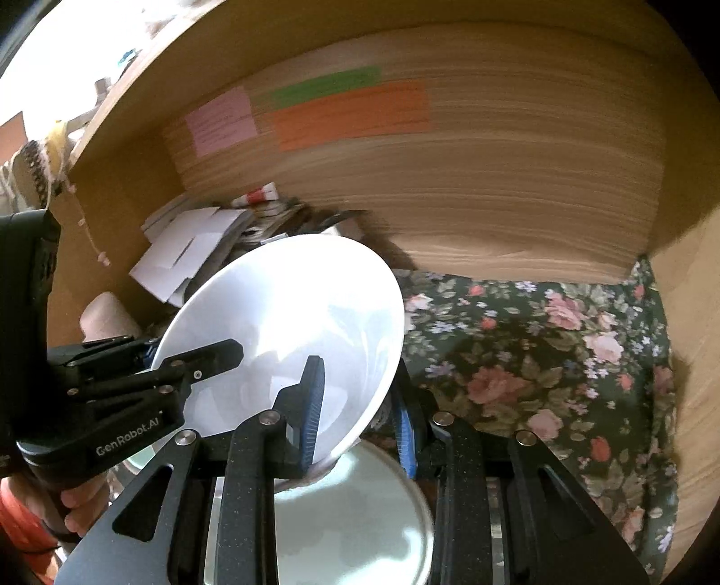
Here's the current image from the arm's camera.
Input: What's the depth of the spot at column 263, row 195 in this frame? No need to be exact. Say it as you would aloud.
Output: Forty centimetres.
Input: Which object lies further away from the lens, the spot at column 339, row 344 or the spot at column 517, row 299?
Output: The spot at column 517, row 299.
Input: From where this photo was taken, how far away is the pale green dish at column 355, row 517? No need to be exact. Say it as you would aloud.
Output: Seventeen centimetres.
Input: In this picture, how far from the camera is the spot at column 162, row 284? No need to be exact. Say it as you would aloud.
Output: Twenty-nine centimetres.
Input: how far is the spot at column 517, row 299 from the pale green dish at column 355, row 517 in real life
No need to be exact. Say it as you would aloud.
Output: Thirty-two centimetres.
